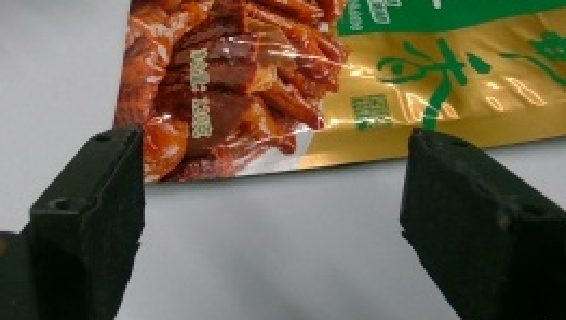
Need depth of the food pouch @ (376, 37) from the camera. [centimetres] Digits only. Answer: 19.5
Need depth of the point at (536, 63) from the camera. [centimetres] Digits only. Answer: 18.6
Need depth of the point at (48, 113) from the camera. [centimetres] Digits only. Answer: 20.0
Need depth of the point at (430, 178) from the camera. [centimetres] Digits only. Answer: 9.2
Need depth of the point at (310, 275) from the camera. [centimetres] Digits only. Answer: 15.6
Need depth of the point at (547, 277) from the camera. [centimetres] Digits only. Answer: 7.4
